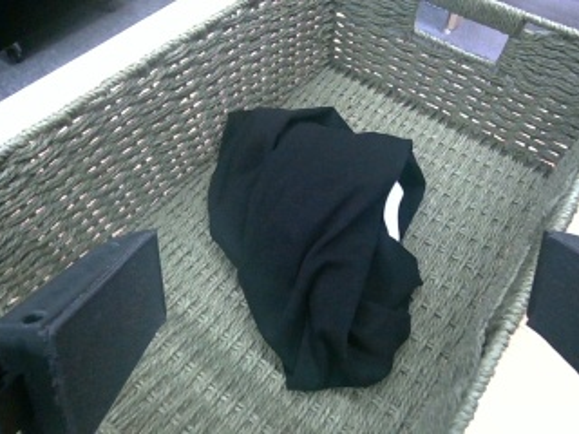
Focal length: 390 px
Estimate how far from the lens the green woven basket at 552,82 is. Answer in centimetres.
29.2 centimetres
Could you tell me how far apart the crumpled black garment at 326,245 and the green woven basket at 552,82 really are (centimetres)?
22.4 centimetres
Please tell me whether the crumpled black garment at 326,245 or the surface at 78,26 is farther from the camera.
the surface at 78,26
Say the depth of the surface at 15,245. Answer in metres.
0.250 metres
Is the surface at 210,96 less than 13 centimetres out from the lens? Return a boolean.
false
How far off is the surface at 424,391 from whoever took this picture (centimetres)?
24.7 centimetres
